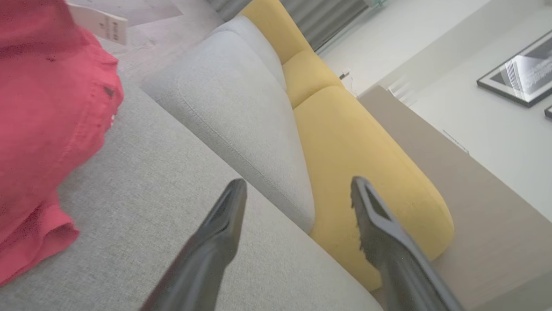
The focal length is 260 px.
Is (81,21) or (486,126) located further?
(486,126)

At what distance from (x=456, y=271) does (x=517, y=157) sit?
0.742 metres

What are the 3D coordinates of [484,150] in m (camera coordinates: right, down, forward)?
(1.061, -0.025, 1.239)

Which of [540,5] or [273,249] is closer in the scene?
[273,249]

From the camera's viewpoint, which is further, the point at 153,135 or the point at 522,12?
the point at 522,12

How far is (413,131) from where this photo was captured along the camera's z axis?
51.52 inches

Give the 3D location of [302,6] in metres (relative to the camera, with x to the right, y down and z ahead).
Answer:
(0.338, -1.889, 3.348)

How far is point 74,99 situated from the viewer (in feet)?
0.578

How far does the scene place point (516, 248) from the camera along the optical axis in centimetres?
68.2

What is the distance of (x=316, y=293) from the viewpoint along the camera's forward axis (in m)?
0.404

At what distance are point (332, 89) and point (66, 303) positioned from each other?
154.1cm

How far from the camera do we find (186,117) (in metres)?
0.559

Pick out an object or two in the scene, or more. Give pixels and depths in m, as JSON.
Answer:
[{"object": "garment", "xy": [17, 120], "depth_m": 0.140}]

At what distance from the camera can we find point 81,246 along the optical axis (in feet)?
0.627

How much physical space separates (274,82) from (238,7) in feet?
8.042

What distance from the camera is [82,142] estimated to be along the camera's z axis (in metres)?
0.179

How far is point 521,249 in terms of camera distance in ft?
2.206

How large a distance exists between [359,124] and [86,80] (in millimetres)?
1043
